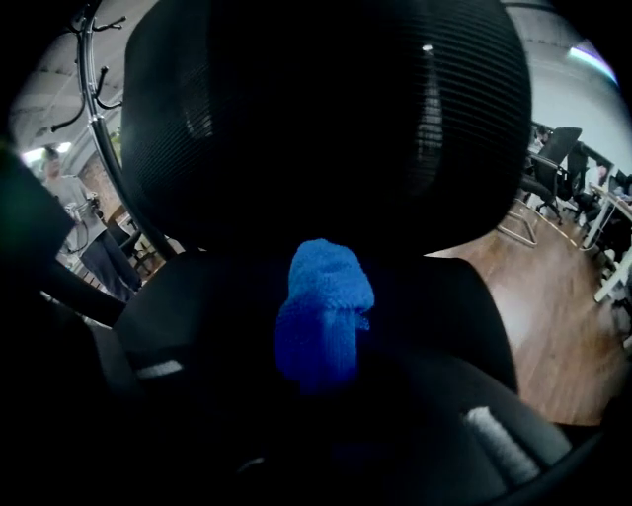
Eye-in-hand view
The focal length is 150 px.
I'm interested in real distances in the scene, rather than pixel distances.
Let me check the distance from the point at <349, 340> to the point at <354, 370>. My estimate is 0.016m.
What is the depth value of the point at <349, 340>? Around 0.067m.
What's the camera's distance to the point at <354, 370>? About 0.062m.
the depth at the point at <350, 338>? Looks like 0.067m.
